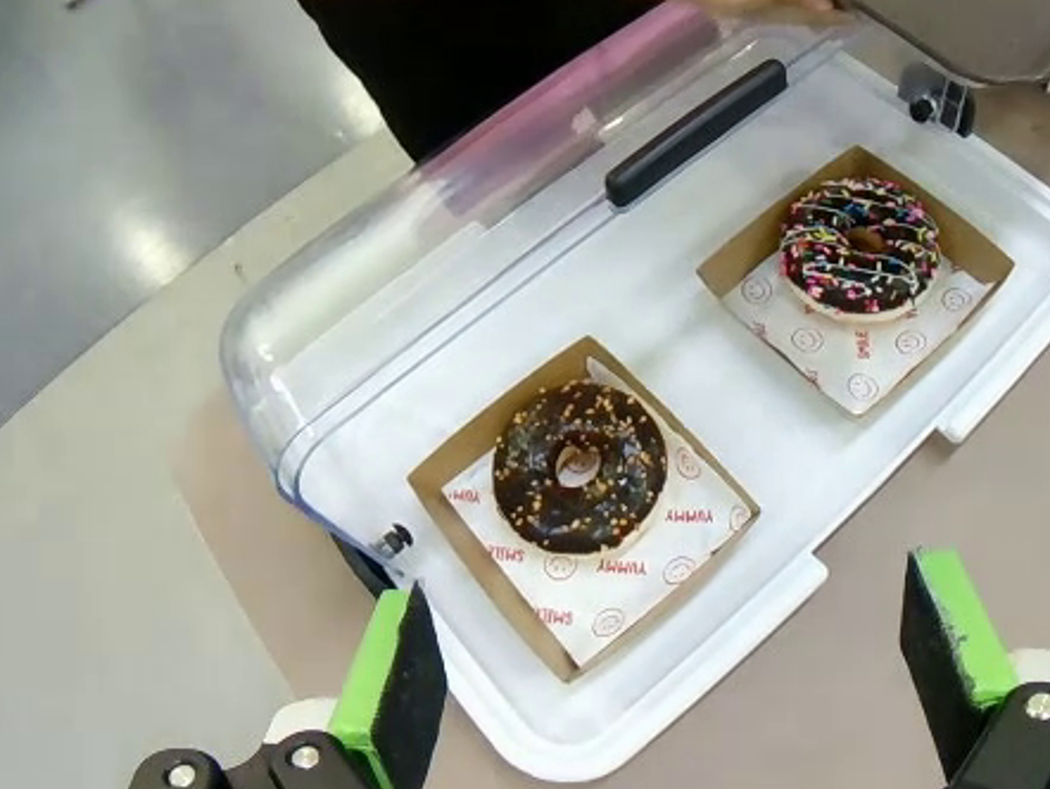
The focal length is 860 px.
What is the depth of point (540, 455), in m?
0.443
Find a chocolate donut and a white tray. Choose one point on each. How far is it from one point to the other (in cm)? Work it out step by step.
Chocolate donut: at (590, 516), depth ≈ 42.6 cm
White tray: at (813, 462), depth ≈ 45.4 cm
Gap across the image ≈ 12.1 cm
Depth gap = 45.4 - 42.6 = 2.8 cm
Total distance = sqrt(gap across the image^2 + depth gap^2) = sqrt(12.1^2 + 2.8^2) = 12.4 cm
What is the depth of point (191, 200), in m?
1.843
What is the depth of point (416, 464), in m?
0.451
